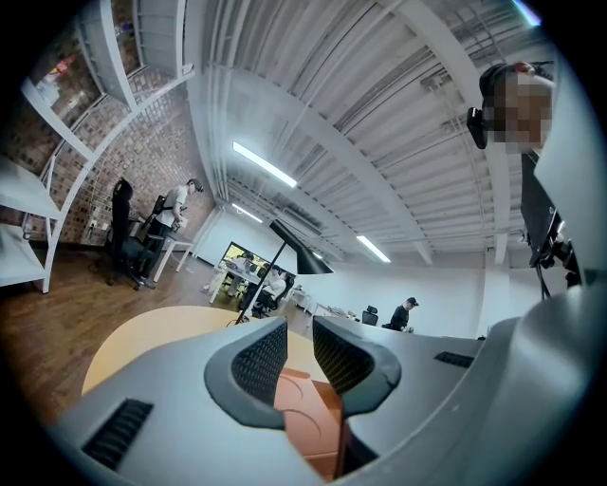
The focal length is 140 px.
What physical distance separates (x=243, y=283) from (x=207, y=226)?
9.216ft

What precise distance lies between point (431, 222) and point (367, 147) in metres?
1.92

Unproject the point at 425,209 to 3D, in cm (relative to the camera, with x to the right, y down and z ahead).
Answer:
(215.3, -54.4, 205.7)

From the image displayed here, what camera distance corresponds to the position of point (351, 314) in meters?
3.25

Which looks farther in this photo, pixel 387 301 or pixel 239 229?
pixel 239 229

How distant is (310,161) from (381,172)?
3.993 ft

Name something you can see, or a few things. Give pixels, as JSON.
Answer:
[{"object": "box", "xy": [308, 418]}]

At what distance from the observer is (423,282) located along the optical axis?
9.608 ft

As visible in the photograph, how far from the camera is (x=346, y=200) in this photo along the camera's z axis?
113.89 inches

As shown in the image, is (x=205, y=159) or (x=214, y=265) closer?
(x=205, y=159)

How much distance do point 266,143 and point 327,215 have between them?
2104 mm

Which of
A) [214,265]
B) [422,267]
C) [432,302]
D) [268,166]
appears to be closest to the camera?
[268,166]

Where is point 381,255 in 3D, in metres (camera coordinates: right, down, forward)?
(1.811, 0.366, 3.067)

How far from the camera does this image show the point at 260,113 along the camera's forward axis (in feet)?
5.75

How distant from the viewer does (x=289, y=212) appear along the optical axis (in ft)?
13.34

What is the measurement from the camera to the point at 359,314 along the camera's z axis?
12.966ft

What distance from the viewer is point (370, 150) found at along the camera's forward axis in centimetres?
170.4

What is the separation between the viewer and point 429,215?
2.12 m
